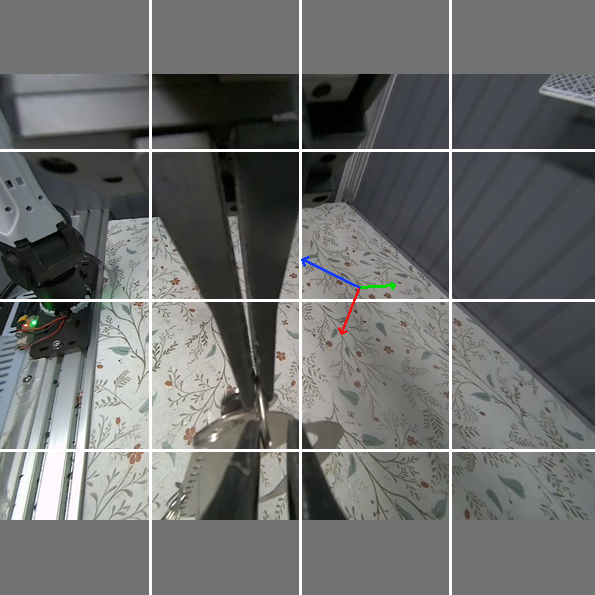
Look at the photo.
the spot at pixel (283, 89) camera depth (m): 0.064
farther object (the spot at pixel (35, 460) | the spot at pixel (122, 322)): spot at pixel (122, 322)
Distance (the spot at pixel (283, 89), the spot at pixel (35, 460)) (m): 0.424
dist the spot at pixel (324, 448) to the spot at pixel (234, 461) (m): 0.267
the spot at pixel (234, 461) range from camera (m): 0.072
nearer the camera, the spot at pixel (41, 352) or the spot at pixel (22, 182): spot at pixel (22, 182)
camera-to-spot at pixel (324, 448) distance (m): 0.305
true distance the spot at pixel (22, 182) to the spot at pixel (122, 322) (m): 0.219
